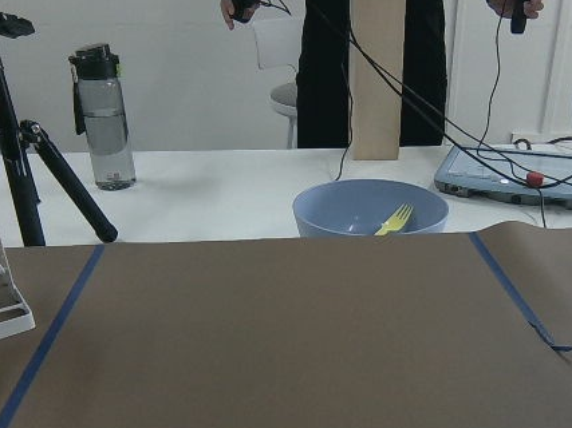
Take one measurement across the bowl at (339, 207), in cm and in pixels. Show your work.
Real size ≈ 19.4 cm
Edges: (293, 209), (446, 204)
Size in pixels = sqrt((446 - 293)^2 + (209 - 204)^2) = 153 px
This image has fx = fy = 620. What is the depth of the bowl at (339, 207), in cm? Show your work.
Distance from the camera = focal length * real size / size in pixels = 620 * 19.4 / 153 = 78.6 cm
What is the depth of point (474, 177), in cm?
108.5
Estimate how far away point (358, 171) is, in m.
1.182
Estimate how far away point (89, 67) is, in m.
0.968
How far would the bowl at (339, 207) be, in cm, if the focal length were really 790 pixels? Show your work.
Distance from the camera = focal length * real size / size in pixels = 790 * 19.4 / 153 = 100.2 cm
